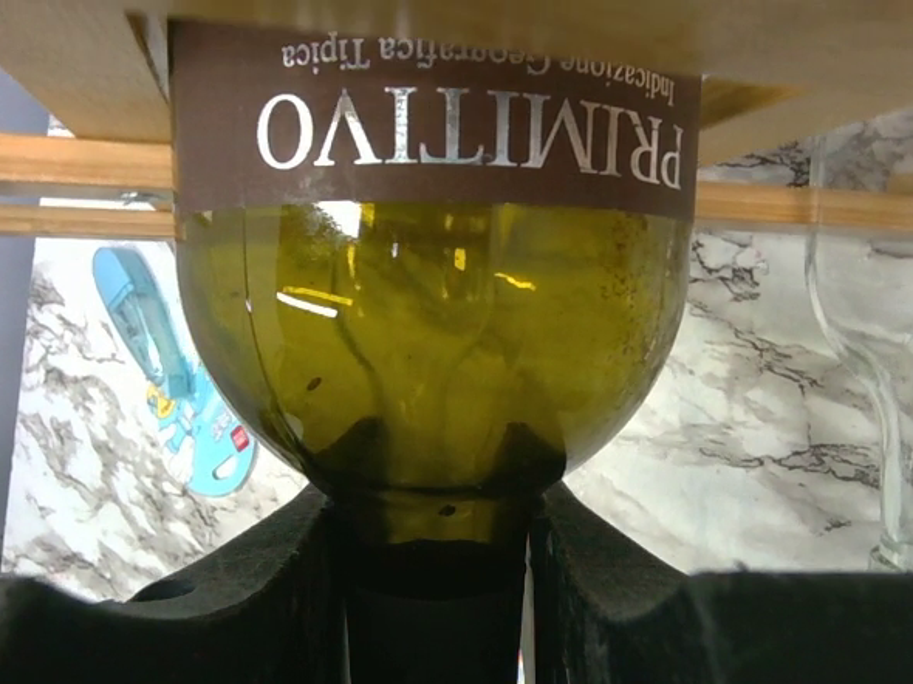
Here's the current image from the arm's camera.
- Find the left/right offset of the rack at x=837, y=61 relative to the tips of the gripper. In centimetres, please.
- 3.8 centimetres to the right
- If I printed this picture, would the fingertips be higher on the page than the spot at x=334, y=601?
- yes
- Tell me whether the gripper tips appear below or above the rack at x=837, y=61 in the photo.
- below
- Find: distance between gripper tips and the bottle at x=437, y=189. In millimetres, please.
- 84 millimetres
